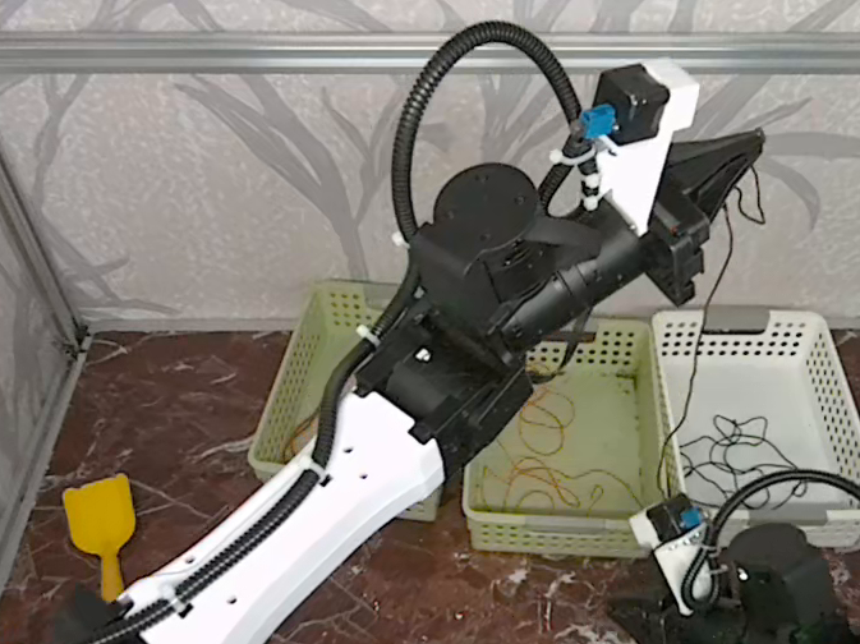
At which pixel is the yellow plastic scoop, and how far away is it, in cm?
(102, 514), 104.3 cm
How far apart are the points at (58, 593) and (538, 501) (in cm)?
52.3
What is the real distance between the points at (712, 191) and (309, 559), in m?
0.335
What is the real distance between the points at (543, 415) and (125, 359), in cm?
54.2
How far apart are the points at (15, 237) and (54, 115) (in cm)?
16.3
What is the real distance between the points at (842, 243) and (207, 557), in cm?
97.7
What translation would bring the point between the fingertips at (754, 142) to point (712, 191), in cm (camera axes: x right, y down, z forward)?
-2.5, 2.9, 0.6
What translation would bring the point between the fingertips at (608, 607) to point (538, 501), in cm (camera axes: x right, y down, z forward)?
-5.2, -7.9, 18.8
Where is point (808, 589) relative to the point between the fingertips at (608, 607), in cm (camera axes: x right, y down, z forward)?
11.5, -5.4, -19.3
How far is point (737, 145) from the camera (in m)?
0.574
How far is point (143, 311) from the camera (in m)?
1.263
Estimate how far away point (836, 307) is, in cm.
127.7
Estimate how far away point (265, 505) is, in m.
0.499
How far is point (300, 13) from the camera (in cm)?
95.5
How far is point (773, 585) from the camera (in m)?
0.684
